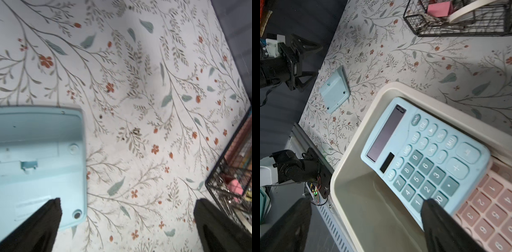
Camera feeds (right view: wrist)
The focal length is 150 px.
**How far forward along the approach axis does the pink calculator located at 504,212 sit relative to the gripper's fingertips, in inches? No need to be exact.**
About 2 inches along the axis.

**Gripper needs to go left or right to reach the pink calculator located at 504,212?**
From what I can see, right.

